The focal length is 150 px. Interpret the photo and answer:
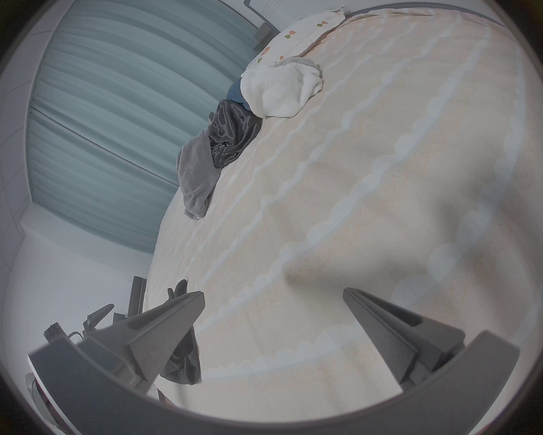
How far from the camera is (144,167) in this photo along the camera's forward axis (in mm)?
1272

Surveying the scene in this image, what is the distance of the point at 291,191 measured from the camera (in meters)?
0.172

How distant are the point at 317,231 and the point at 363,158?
0.078 metres

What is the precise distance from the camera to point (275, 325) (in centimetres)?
12.3

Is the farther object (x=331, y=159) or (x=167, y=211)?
(x=167, y=211)

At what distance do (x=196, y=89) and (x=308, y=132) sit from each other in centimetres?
141.4

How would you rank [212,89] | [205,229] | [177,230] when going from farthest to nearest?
[212,89] > [177,230] > [205,229]

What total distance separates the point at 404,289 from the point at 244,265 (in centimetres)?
16.2

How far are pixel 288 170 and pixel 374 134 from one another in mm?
107

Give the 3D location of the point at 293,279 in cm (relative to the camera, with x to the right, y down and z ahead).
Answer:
(2.0, 5.4, 13.0)

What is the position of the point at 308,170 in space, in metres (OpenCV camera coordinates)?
(0.042, -0.052, 0.165)

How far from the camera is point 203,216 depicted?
1.188ft

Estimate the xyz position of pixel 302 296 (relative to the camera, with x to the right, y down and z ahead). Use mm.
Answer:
(26, 65, 117)

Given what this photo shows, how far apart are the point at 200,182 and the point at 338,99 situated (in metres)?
0.343

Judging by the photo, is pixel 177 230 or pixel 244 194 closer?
pixel 244 194

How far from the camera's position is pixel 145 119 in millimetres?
981

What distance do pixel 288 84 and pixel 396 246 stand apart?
28.2cm

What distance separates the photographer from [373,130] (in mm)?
119

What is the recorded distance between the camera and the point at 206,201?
0.366 m

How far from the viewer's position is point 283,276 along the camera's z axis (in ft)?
0.455

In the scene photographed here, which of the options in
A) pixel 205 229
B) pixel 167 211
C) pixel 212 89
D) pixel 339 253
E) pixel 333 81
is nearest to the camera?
pixel 339 253

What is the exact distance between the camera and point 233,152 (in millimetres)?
348

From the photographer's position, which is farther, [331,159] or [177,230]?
[177,230]
